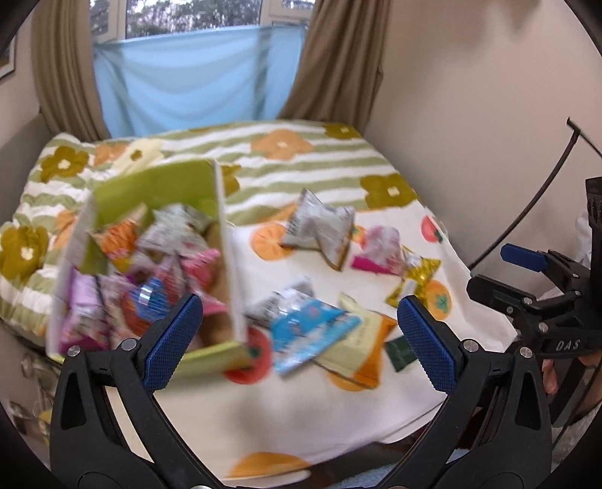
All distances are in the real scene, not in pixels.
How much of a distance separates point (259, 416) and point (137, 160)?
120.5 cm

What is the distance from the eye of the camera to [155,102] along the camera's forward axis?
1082 mm

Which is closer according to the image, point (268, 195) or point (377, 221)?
point (377, 221)

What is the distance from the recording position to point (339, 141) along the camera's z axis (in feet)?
4.19

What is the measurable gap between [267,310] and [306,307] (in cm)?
5.3

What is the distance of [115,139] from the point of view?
3.457 feet

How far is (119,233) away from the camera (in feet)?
0.99

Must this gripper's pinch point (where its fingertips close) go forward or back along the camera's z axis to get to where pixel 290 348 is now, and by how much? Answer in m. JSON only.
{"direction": "forward", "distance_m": 0.138}

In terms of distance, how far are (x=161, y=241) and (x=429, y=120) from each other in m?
1.18

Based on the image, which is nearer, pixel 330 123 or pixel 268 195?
pixel 268 195

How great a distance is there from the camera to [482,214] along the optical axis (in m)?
0.74

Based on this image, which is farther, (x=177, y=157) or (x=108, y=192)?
(x=177, y=157)

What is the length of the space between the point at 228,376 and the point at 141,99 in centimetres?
157.6

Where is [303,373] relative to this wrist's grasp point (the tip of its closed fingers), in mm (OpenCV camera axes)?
(2, 173, 164)

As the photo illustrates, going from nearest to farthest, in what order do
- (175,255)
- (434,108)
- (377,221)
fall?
(175,255) < (377,221) < (434,108)

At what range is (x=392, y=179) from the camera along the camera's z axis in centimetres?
105.4

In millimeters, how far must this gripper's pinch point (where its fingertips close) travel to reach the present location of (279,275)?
290

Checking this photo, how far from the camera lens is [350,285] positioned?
417mm

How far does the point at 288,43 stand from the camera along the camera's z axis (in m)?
1.11

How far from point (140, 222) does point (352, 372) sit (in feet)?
1.36

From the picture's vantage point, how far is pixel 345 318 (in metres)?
0.30

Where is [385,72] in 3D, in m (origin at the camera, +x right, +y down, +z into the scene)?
(0.512, -0.979, 1.101)

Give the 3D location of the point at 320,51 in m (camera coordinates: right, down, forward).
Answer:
(0.109, -1.057, 1.048)

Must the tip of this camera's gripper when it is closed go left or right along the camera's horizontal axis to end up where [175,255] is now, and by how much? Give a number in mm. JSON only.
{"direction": "left", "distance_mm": 204}

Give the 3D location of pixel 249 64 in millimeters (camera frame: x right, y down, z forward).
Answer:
(-334, -1058, 1159)

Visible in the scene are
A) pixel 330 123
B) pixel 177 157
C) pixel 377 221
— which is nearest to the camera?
pixel 377 221

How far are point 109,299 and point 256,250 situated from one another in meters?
0.29
